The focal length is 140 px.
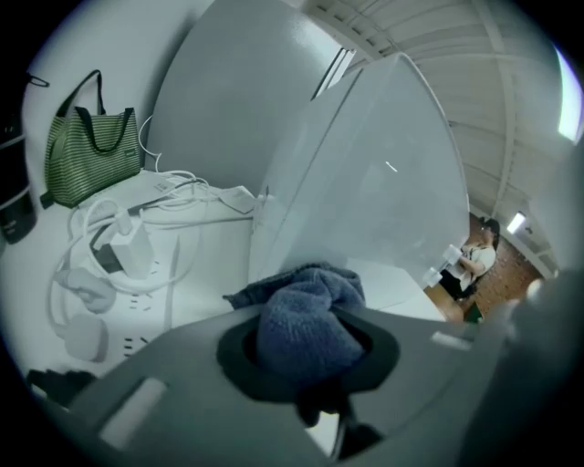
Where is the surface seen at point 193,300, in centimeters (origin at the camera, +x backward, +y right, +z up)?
(-13.3, -12.4, -8.1)

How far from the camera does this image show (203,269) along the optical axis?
171mm

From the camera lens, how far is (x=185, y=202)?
0.864ft

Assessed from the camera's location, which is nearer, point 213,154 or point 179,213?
point 179,213

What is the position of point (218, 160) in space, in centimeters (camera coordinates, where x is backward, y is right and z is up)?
(-39.8, -26.6, 24.9)

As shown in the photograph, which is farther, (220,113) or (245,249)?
(220,113)

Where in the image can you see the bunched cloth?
(306, 319)

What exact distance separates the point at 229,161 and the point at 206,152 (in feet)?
0.272

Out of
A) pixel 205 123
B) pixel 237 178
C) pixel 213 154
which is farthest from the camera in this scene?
pixel 237 178

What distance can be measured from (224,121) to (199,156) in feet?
0.456

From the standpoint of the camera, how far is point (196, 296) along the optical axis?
138 millimetres

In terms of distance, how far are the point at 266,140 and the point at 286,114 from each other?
4.56 inches

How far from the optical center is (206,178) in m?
0.419

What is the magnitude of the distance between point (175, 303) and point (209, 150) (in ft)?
1.493

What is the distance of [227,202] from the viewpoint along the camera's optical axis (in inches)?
13.41

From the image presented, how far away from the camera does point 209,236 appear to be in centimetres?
22.6

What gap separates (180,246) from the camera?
17.7cm

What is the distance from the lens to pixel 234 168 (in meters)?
0.439
